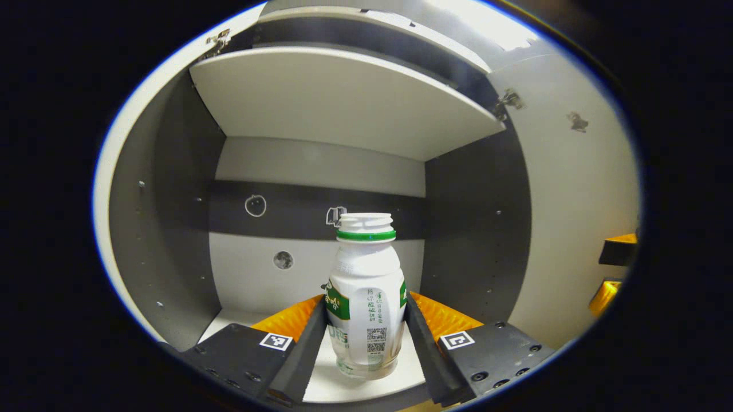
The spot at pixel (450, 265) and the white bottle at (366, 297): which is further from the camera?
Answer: I'd go with the spot at pixel (450, 265).
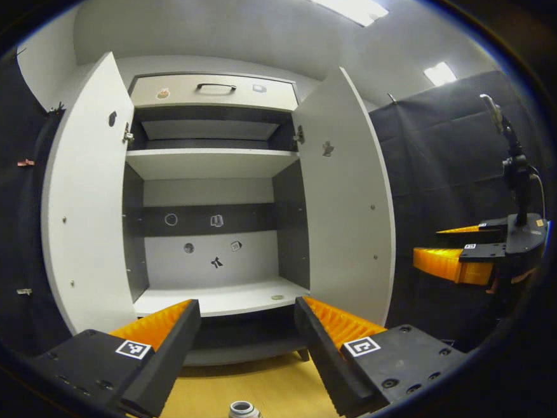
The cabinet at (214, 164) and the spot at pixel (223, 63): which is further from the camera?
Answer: I'd go with the spot at pixel (223, 63).
